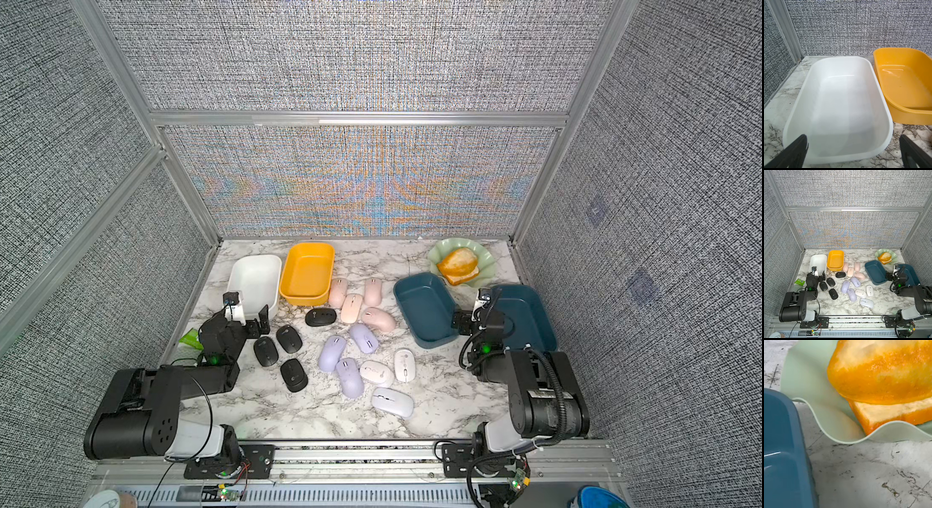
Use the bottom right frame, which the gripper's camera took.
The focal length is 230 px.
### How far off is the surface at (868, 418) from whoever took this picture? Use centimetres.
I'd estimate 20.5cm.

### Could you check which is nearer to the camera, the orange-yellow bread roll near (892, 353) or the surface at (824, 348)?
The orange-yellow bread roll near (892, 353), I think.

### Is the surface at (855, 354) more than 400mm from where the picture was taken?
No.

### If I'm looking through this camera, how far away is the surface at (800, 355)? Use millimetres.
Looks like 251mm.

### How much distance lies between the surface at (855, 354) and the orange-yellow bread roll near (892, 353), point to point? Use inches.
Estimated: 1.2in.

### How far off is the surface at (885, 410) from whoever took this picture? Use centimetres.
Approximately 20.8cm.

